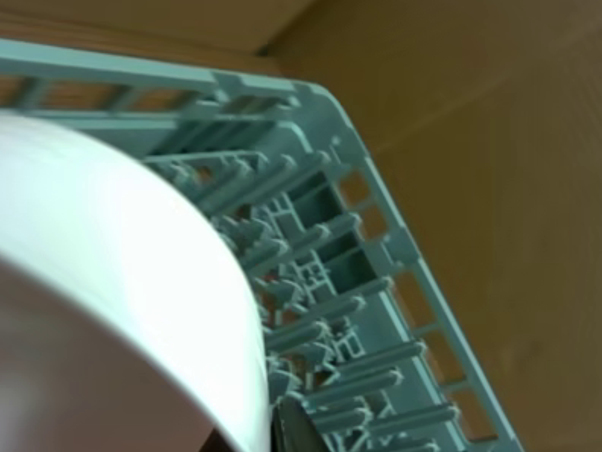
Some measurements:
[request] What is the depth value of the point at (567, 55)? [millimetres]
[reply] 466 mm
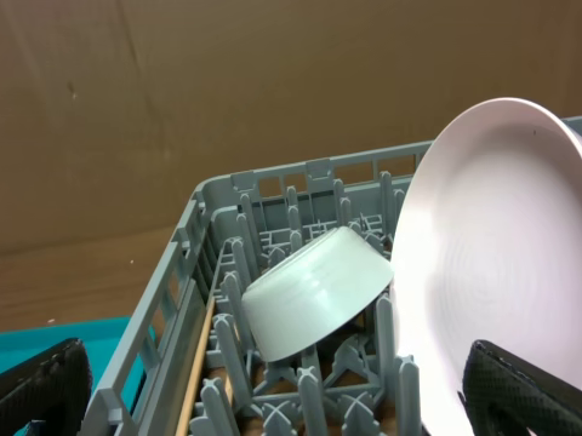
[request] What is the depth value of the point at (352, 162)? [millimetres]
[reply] 475 mm
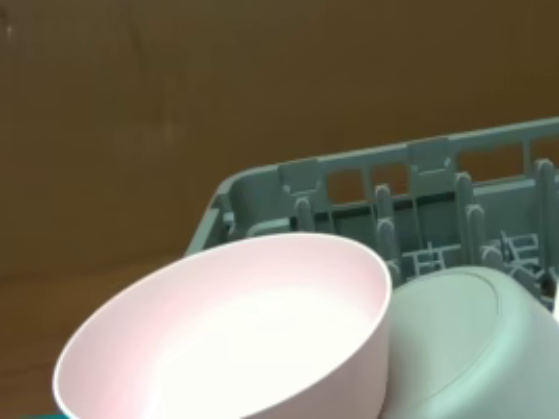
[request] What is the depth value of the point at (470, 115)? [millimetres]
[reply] 575 mm
